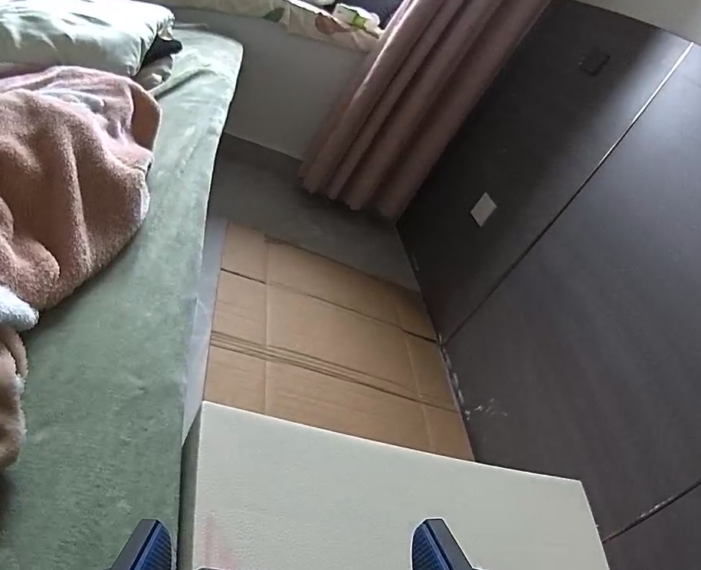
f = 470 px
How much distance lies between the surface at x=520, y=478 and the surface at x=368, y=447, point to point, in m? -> 0.185 m.
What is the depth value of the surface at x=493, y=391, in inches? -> 45.1 in.
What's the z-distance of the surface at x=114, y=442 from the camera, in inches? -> 9.7 in.
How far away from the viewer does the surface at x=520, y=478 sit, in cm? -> 42.3 cm.
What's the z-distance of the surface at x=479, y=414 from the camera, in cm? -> 115.7 cm.
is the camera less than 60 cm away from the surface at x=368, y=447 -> Yes.
